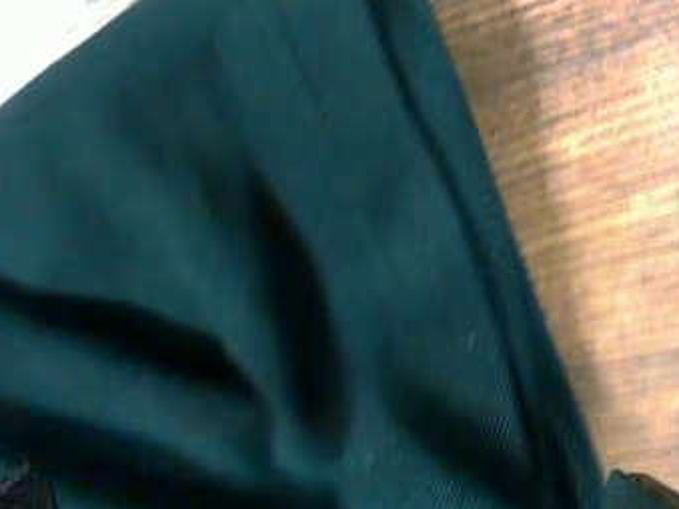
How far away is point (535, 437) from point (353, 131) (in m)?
0.066

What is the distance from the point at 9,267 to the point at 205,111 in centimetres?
6.6

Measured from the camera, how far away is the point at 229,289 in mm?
133

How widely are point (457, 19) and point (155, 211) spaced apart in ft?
0.231

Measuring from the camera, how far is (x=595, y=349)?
0.380ft

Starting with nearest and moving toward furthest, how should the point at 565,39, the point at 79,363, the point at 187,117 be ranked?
the point at 565,39 < the point at 187,117 < the point at 79,363

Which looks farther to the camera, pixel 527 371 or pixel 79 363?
pixel 79 363

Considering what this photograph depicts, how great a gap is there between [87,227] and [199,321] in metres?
0.033

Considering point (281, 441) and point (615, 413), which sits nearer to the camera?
point (615, 413)

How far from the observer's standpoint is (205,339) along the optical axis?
0.139 meters

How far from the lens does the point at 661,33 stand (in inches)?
3.97

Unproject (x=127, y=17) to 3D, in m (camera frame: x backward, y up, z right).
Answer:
(-0.129, 0.047, -0.042)

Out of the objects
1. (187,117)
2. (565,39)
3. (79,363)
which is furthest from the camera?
(79,363)

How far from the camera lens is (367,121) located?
0.384 ft

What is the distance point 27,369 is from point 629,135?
0.469ft

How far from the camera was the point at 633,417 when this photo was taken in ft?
0.380

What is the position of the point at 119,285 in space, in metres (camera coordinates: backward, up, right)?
(-0.144, -0.007, -0.049)

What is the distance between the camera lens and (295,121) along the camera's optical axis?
4.79 inches

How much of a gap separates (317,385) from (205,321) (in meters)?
0.028

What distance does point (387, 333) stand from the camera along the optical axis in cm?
12.5

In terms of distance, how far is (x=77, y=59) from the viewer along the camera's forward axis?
135mm

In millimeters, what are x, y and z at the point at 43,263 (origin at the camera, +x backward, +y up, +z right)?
(-150, -2, -68)

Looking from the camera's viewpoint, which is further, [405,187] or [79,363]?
[79,363]
